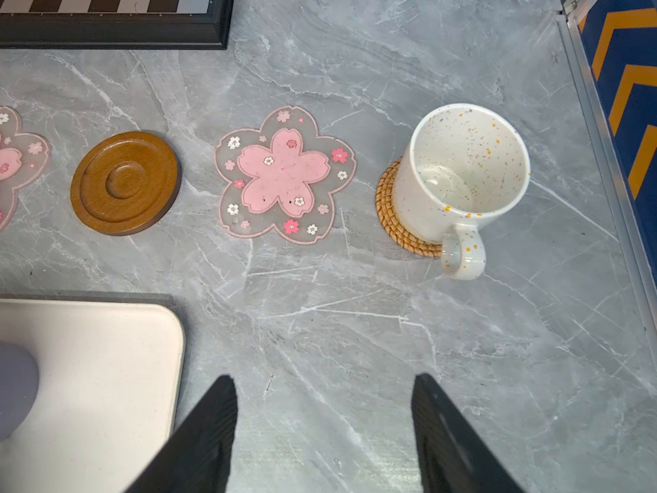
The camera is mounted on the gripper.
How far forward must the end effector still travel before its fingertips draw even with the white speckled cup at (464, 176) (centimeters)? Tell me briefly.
About 24.0 cm along the axis.
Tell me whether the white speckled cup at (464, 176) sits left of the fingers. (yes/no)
No.
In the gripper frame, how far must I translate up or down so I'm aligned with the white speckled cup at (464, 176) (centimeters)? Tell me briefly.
You'd move 3.5 cm down.
